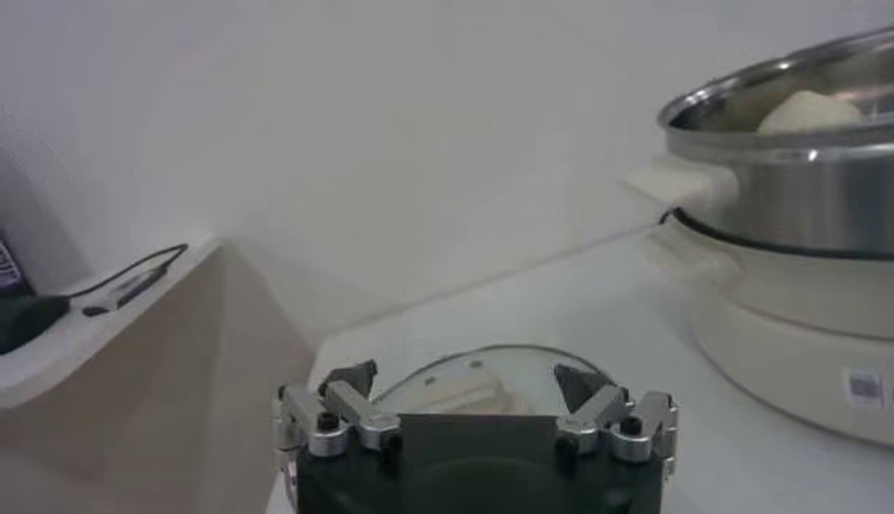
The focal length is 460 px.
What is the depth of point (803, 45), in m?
0.607
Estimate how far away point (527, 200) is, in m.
0.662
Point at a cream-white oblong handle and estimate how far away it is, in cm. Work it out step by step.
Position in the image: (687, 185)
Edges: (633, 173), (737, 196)
Size in the image = √((737 - 633)² + (196 - 173)²) = 107 px
Real size ≈ 7.4 cm
Distance = focal length · real size / size in the image = 460 · 7.4 / 107 = 31.8 cm
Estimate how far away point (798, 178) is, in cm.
25.2
